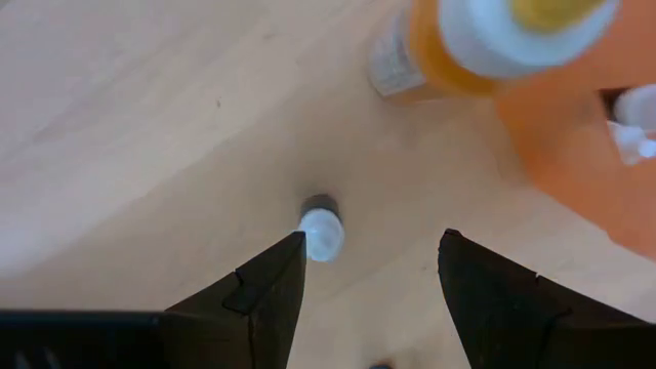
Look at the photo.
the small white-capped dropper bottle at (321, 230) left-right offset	left: 1.4 cm
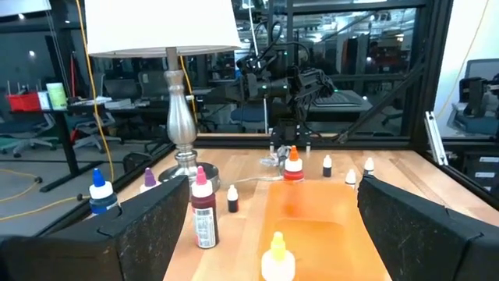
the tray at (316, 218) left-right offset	right: 9.5 cm
